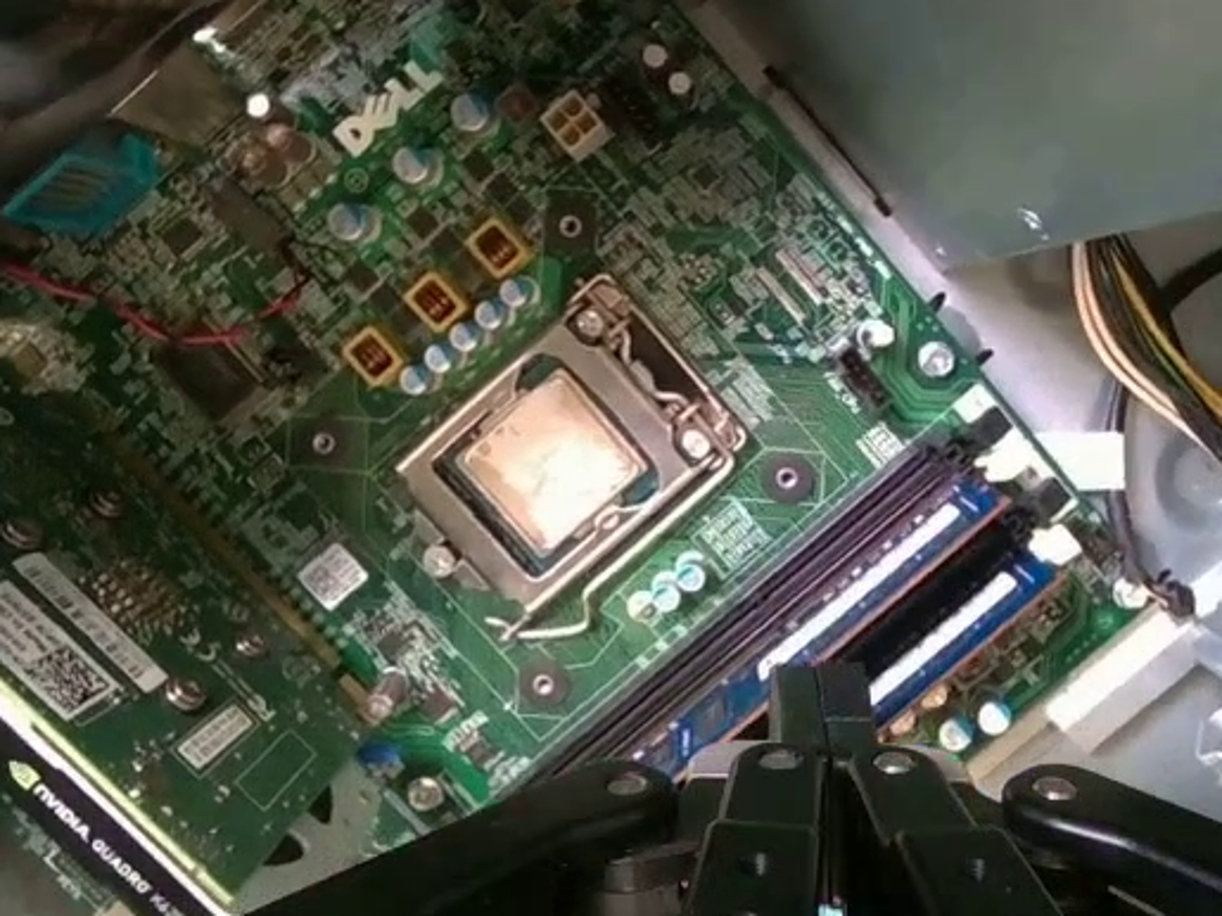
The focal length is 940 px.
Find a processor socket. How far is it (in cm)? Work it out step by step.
Location: (565, 466)
Opposite edges: (459, 554), (682, 358)
Size in the image = sqrt((682 - 459)^2 + (554 - 358)^2) = 297 px
Physical size ≈ 6.7 cm
Distance = focal length * physical size / size in the image = 940 * 6.7 / 297 = 21.2 cm
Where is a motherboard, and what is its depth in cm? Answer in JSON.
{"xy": [492, 406], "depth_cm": 20.9}
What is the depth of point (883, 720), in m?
0.198
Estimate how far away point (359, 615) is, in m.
0.216
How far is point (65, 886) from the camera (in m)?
0.221
